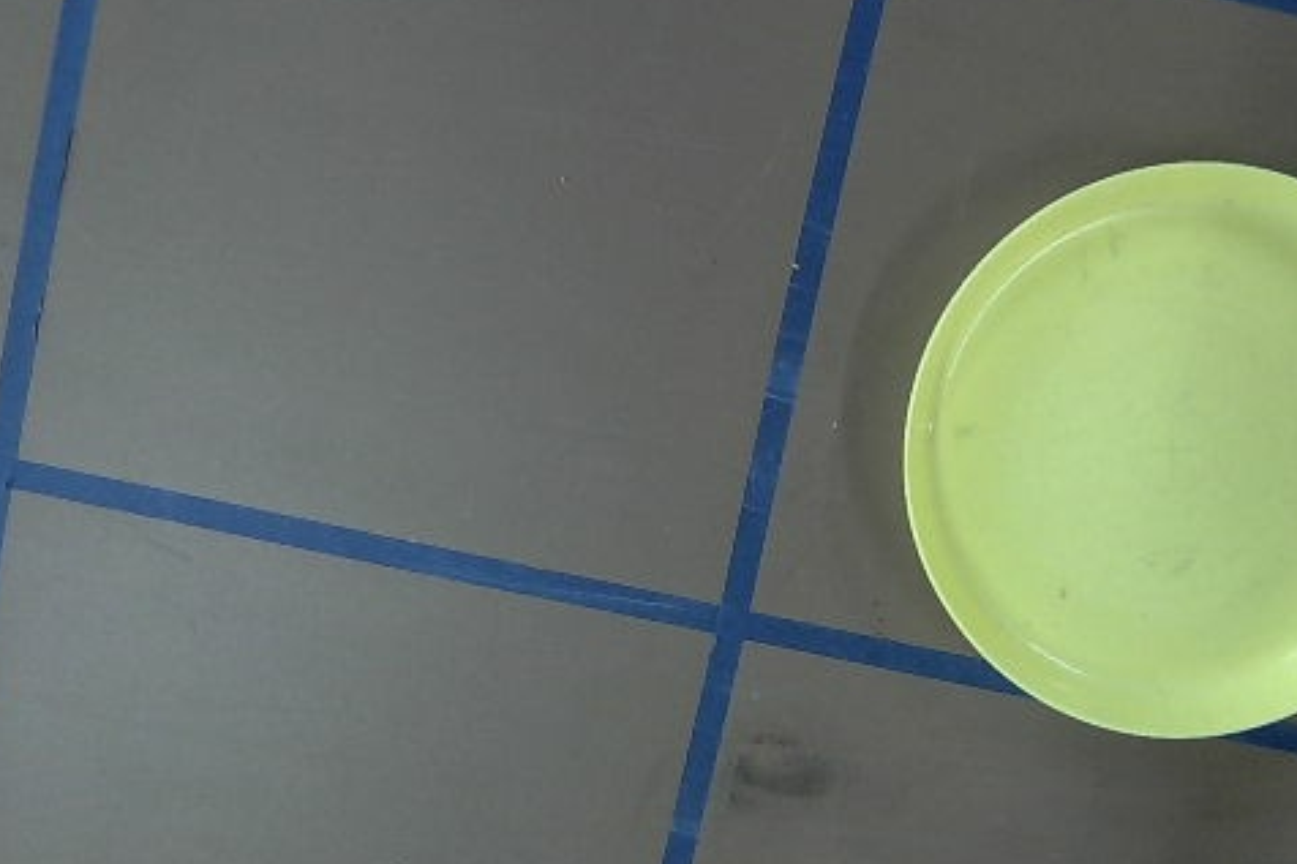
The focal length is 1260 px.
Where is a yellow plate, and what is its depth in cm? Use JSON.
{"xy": [1194, 451], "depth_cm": 41.5}
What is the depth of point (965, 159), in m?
0.41
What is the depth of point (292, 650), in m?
0.42
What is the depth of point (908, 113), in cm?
40.4
